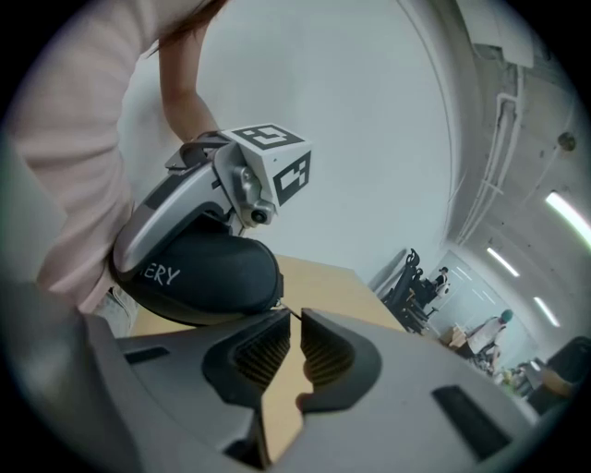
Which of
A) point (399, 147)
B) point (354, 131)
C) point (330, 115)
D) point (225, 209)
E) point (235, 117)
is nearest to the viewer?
point (225, 209)

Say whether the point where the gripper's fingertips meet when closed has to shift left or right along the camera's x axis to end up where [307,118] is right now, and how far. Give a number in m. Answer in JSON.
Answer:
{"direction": "right", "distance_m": 0.039}

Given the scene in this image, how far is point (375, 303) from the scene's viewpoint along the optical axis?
2.157ft

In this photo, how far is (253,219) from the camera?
15.0cm

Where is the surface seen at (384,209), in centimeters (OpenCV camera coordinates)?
(51.8, -17.2, 72.9)

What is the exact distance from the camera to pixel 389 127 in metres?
0.434

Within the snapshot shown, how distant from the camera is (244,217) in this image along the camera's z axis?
5.95 inches

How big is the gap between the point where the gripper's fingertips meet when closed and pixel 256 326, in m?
0.049

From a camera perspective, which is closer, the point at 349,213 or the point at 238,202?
the point at 238,202

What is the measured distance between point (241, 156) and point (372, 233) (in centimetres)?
87.7

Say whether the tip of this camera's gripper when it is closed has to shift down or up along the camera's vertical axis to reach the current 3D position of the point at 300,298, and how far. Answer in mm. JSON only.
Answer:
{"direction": "down", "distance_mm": 129}

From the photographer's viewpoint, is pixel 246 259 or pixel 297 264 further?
pixel 297 264

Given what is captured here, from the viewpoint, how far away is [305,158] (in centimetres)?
13.7

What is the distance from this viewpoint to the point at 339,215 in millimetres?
607

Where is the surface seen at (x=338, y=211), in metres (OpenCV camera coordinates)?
(0.185, -0.120, 0.588)

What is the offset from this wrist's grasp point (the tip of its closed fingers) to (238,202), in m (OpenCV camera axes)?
(-0.053, -0.091, 0.031)

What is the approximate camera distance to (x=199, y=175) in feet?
0.322

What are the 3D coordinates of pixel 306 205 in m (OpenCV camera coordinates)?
(0.037, -0.122, 0.505)

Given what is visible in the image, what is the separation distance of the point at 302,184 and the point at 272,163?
54 millimetres

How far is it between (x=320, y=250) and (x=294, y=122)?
1.789ft

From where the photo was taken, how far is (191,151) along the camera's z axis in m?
0.112

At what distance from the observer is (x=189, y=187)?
0.095m

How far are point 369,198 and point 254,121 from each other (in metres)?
0.588

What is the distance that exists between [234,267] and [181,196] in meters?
0.073

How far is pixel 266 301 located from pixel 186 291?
0.188 feet

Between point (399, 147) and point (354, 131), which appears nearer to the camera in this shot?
point (354, 131)

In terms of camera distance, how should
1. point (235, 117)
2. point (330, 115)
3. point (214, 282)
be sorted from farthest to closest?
1. point (330, 115)
2. point (235, 117)
3. point (214, 282)
